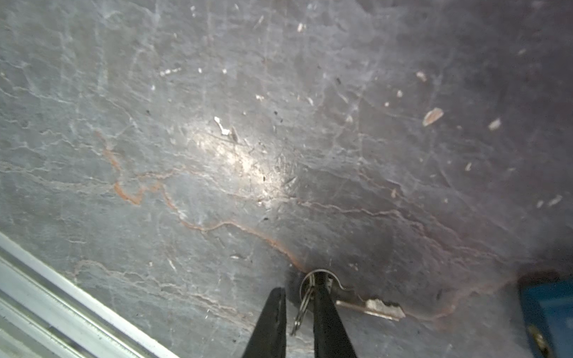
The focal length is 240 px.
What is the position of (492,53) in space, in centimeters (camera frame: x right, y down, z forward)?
(6.3, -3.6, 6.7)

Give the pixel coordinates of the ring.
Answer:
[306,298]

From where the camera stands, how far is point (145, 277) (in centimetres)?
12.3

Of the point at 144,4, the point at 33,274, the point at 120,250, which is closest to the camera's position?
the point at 144,4

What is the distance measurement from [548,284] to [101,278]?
19.2 cm

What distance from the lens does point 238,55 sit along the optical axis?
84 mm

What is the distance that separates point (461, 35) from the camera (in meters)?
0.07

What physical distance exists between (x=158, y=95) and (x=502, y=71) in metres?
0.12

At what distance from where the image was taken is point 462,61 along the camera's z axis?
0.07 metres

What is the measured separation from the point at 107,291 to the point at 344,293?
12.2cm

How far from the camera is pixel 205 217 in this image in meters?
0.11

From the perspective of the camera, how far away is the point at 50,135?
11.2 centimetres

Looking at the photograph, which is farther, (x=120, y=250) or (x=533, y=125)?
(x=120, y=250)

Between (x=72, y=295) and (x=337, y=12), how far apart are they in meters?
0.19

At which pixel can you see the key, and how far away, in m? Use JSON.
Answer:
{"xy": [372, 308], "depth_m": 0.099}

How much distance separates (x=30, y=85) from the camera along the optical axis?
4.23 inches

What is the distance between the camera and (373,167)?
84mm

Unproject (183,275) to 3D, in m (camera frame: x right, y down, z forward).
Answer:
(-0.048, 0.043, 0.117)

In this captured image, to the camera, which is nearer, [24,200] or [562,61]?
[562,61]
